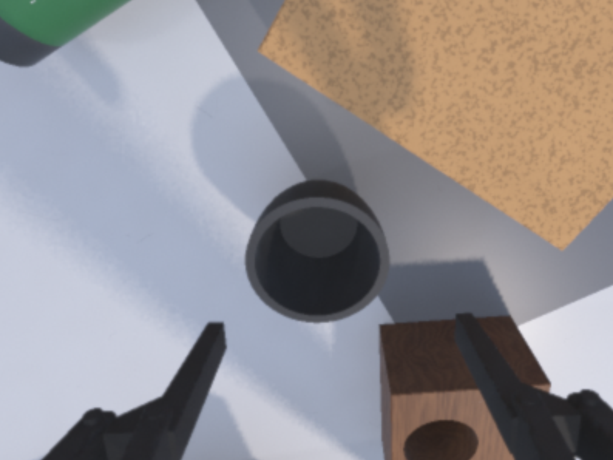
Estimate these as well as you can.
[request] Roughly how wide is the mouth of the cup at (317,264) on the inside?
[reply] Around 52 millimetres
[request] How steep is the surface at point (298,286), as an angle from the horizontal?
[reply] Around 81°
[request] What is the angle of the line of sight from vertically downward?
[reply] Around 26°
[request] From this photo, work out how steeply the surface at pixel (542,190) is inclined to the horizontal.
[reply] Around 0°
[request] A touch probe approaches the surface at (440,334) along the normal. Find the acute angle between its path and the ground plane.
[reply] Around 0°
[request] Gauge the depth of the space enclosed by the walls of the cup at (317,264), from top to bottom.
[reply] Around 39 millimetres
